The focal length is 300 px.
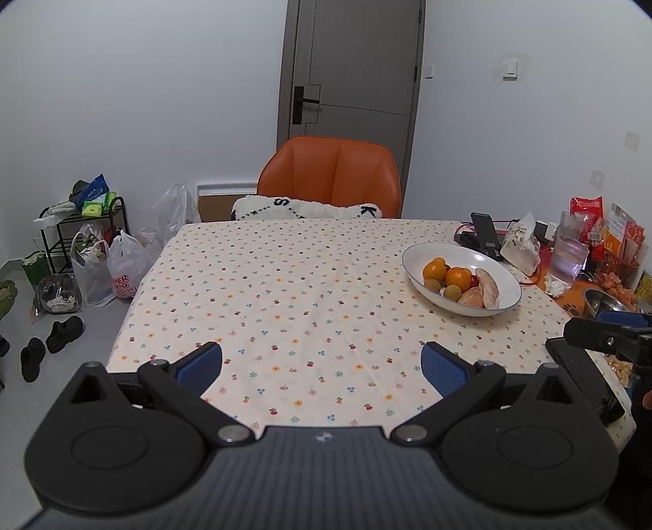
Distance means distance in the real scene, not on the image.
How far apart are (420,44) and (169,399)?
220.6 cm

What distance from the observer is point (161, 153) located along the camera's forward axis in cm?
155.2

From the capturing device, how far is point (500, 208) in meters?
1.169

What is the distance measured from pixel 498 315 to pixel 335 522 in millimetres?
465

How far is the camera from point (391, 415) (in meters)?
0.263

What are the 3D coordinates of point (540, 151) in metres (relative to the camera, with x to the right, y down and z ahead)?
(0.846, -0.472, 0.891)

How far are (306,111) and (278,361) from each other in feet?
5.542

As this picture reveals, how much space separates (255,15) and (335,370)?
190.3 centimetres

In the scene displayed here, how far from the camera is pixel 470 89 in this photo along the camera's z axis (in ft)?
3.973

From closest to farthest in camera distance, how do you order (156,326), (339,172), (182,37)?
1. (156,326)
2. (339,172)
3. (182,37)

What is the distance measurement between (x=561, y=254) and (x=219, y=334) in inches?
26.09

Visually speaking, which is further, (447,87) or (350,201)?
(447,87)

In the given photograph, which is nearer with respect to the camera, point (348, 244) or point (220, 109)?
point (348, 244)

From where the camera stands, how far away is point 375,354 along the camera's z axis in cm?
33.6

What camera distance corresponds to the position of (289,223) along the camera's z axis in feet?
2.175

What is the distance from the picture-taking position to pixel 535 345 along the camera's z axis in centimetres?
35.4

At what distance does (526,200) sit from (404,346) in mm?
1058

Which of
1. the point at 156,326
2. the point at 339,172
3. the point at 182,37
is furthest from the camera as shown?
the point at 182,37

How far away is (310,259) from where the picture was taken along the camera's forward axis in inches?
20.59

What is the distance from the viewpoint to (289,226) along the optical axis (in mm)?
651

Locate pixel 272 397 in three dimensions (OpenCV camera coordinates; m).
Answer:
(-0.050, 0.120, 0.273)

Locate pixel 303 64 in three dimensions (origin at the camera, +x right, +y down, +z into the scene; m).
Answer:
(-0.118, -1.221, 1.477)

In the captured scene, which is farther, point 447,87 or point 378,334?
point 447,87
